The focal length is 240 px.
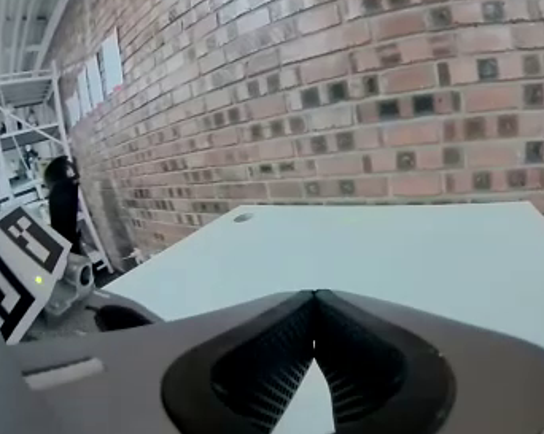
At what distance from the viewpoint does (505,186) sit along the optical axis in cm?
36.0

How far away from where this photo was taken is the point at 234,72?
2.011 ft

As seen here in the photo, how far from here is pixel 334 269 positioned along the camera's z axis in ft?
1.23

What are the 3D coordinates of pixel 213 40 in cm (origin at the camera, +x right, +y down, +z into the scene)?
(-19.7, -52.0, 60.5)

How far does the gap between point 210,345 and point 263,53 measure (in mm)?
659

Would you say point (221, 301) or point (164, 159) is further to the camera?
point (164, 159)

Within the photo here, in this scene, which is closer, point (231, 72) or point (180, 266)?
point (180, 266)

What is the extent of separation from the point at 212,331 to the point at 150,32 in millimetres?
1112

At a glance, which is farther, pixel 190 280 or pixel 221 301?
pixel 190 280

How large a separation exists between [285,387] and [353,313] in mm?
41

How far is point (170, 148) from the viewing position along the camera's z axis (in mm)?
916

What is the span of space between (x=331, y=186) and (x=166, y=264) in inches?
16.92

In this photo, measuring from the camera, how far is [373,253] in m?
0.38

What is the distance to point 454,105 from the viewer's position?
357 mm

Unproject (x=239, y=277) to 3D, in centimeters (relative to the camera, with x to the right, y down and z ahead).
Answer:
(-5.7, 10.5, 42.4)

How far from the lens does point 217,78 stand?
656 millimetres

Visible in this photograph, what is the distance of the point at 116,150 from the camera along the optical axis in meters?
1.22

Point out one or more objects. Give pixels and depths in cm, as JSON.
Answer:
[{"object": "brick wall", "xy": [471, 11], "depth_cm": 25.0}, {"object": "table", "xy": [441, 264], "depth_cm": 30.0}]
